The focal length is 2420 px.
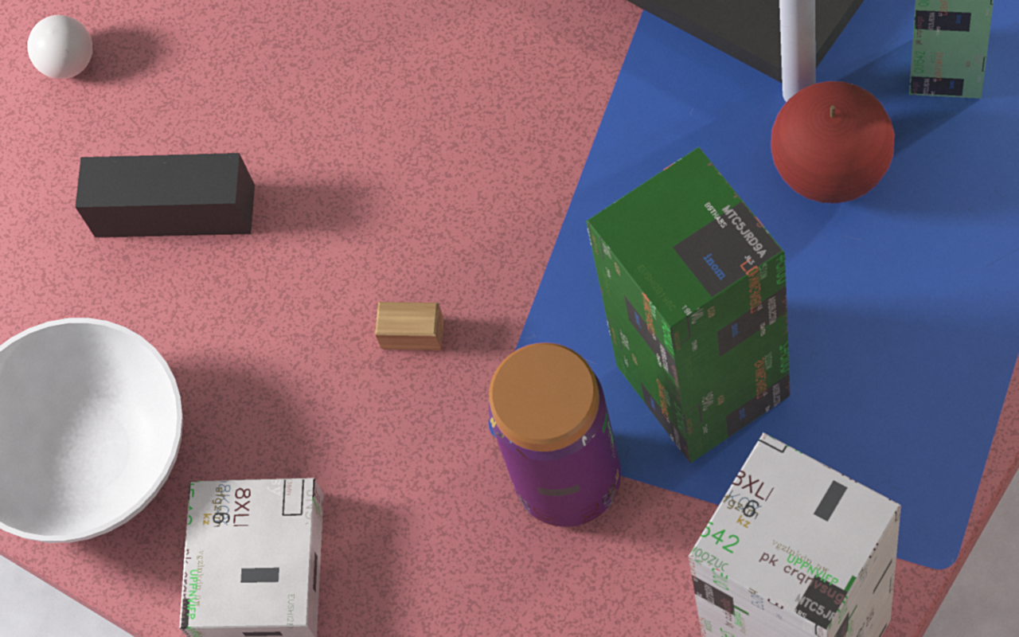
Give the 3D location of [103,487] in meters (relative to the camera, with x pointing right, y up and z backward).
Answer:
(-0.237, -0.099, -1.408)

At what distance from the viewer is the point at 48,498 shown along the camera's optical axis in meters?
1.409

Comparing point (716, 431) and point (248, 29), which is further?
point (248, 29)

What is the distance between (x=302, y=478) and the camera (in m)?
1.370

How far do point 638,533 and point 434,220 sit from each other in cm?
23.4

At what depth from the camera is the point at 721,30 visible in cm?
146.2

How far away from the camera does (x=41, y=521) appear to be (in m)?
1.393

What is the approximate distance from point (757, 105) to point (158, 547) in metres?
0.443

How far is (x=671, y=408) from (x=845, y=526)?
0.199 metres

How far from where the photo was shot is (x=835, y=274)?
1.410 m

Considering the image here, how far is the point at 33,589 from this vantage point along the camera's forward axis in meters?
2.149

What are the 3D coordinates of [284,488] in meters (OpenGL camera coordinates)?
(-0.127, -0.096, -1.369)

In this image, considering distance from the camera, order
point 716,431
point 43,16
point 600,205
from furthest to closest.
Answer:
point 43,16 > point 600,205 > point 716,431

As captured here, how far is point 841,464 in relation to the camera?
4.475ft

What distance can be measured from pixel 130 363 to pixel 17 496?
10.0 centimetres

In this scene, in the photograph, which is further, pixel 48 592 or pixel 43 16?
pixel 48 592

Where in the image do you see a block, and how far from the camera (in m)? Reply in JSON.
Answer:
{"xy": [409, 326], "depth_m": 1.403}

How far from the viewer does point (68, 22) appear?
1499mm
